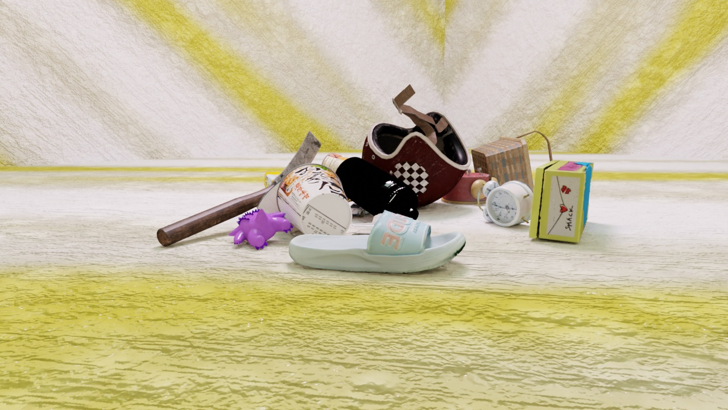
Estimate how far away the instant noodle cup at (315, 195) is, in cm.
89.1
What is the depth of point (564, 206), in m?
0.880
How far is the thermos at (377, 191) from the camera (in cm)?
102.5
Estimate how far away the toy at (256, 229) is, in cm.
85.7
